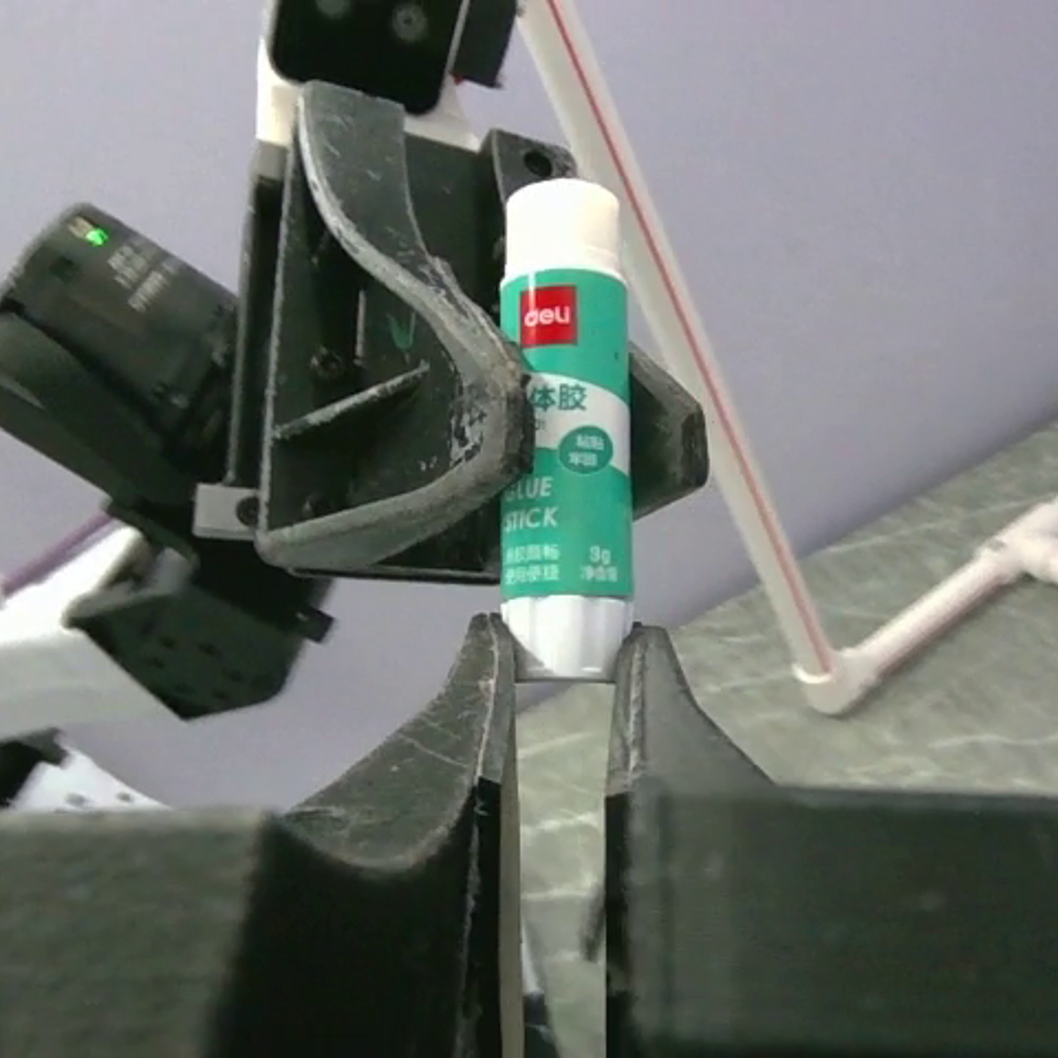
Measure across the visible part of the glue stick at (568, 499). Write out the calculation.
Real size ~ 7.4 cm
Opposite edges: (568, 179), (568, 677)
Apparent size = 677 - 179 = 498 px
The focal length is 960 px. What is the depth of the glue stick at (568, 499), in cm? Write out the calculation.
Depth = focal length * real size / apparent size = 960 * 7.4 / 498 = 14.3 cm
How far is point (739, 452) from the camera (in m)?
0.55
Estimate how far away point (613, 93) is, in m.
0.62
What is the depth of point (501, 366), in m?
0.14
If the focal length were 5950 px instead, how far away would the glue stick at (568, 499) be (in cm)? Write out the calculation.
Depth = focal length * real size / apparent size = 5950 * 7.4 / 498 = 88.4 cm
